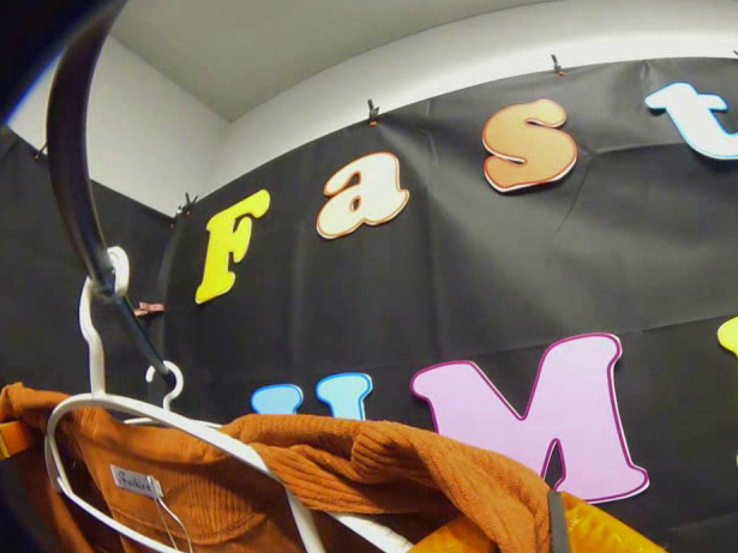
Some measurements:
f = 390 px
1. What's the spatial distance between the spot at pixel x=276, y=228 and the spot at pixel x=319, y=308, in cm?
Best guess: 29.1 centimetres.
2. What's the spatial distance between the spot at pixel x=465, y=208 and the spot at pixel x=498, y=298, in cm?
Best guess: 21.2 centimetres.
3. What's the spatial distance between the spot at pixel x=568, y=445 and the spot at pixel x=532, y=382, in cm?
Best guess: 11.9 centimetres.
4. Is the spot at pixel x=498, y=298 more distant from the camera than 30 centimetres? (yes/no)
Yes.
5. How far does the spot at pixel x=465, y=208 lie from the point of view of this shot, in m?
Looks like 0.681 metres.
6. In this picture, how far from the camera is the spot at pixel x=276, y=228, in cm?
About 92.4 centimetres from the camera.
